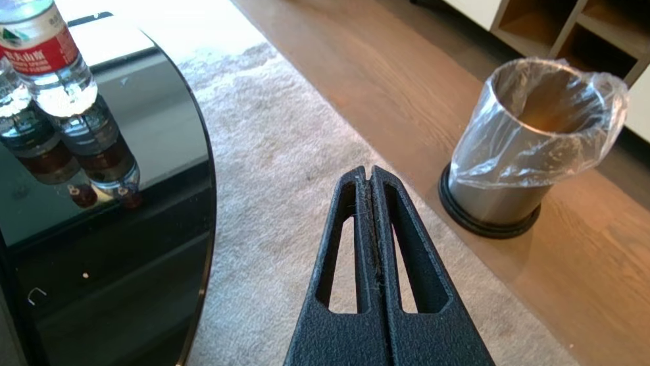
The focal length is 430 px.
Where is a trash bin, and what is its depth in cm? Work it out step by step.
Location: (549, 116)
Edge pixels: (491, 237), (571, 67)
Apparent size = sqrt((571 - 491)^2 + (237 - 67)^2) = 188 px
Real size ≈ 36.2 cm
Depth = focal length * real size / apparent size = 430 * 36.2 / 188 = 82.8 cm
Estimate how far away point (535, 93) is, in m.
0.813
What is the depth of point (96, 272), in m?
0.372
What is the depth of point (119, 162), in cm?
44.1
